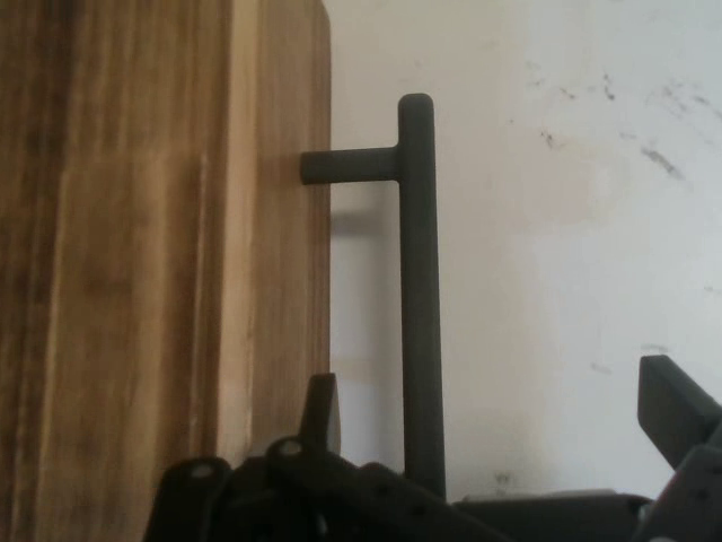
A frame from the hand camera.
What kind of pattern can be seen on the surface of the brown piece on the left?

It has streaky wood grain running along its length.

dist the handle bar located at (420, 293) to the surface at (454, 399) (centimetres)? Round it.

8 centimetres.

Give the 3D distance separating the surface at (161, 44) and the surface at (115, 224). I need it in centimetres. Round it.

6 centimetres.

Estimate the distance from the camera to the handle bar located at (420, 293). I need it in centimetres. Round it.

27 centimetres.

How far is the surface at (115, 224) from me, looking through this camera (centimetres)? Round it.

22 centimetres.

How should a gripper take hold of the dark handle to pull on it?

It should close its fingers around the long straight bar and pull steadily away from the wood.

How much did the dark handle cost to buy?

The photo gives no way to tell what the handle cost.

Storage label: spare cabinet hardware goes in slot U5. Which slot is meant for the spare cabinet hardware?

Slot U5

